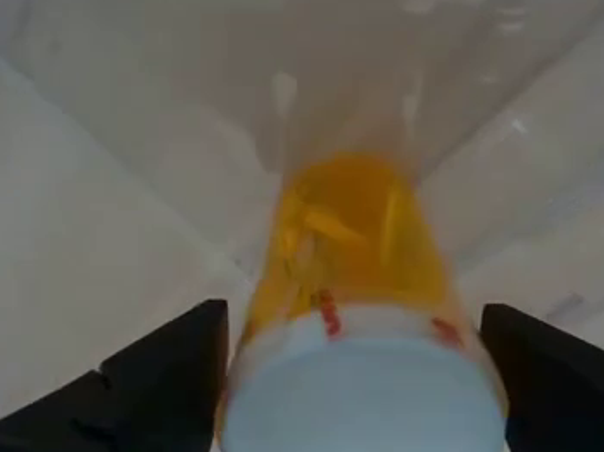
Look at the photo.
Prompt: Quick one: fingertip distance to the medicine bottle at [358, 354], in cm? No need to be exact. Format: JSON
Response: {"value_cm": 3}

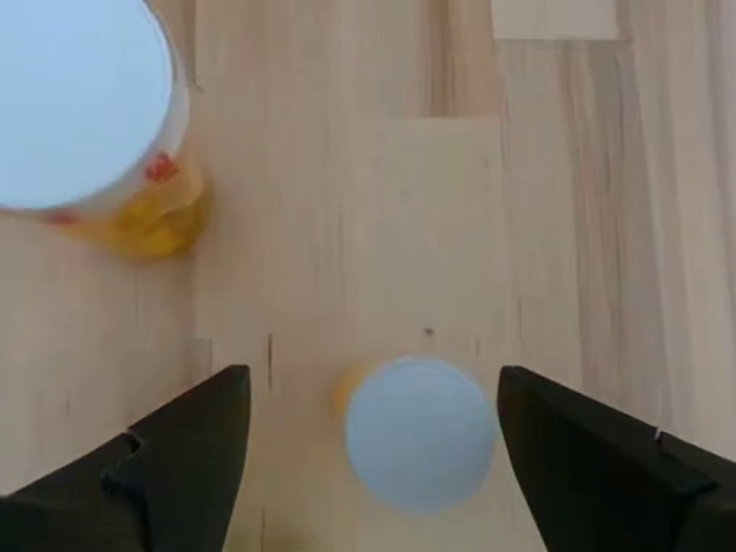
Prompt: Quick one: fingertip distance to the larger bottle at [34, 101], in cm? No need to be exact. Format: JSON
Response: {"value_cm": 8}

